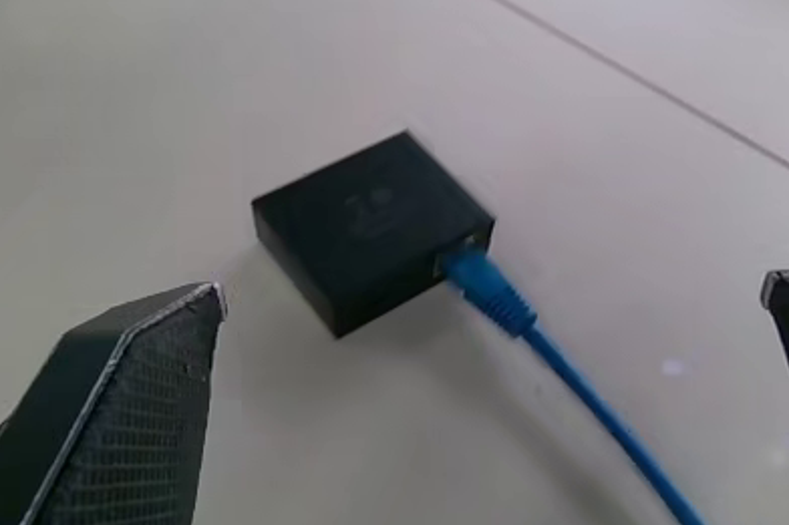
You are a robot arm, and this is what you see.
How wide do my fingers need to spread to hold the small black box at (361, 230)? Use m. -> 0.053 m wide.
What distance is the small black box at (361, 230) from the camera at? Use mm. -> 212 mm or so.
